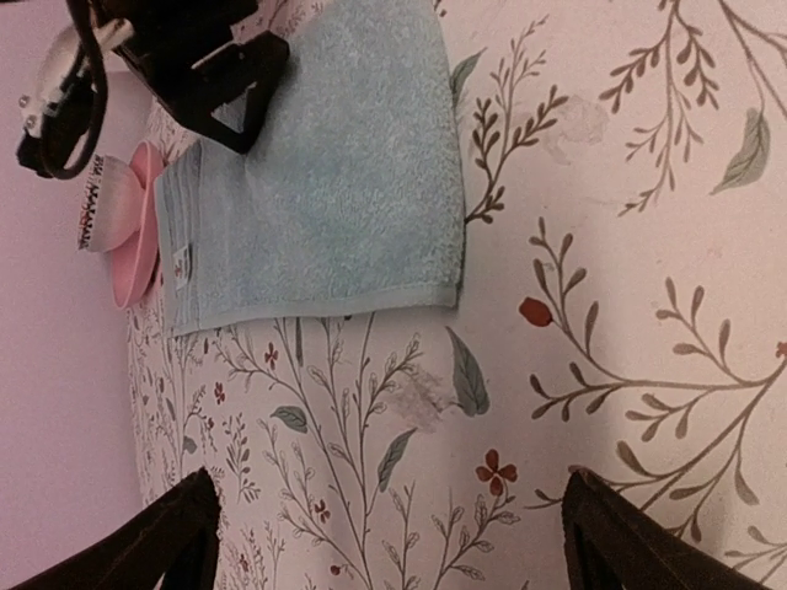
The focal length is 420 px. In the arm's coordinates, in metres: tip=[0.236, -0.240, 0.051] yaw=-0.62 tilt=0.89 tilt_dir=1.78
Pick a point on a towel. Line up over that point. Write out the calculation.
Towel: pixel (337, 220)
Where the gripper would land: (489, 457)
Error right in the picture: about -0.069 m
Error up in the picture: about 0.091 m
Picture right, in the arm's axes = (cos(yaw), sin(yaw)) = (cos(-0.62), sin(-0.62)) = (0.814, -0.581)
Picture up, in the arm's axes = (-sin(yaw), cos(yaw)) = (0.581, 0.814)
Move = error right * picture right + error up * picture up = -0.069 * (0.814, -0.581) + 0.091 * (0.581, 0.814) = (-0.003, 0.114) m
Target = tip + move = (0.236, -0.240) + (-0.003, 0.114) = (0.233, -0.126) m
Distance to move = sqrt((-0.003)^2 + 0.114^2) = 0.114 m
Lined up to begin with (within 0.02 m)? 0.114 >= 0.02, so no
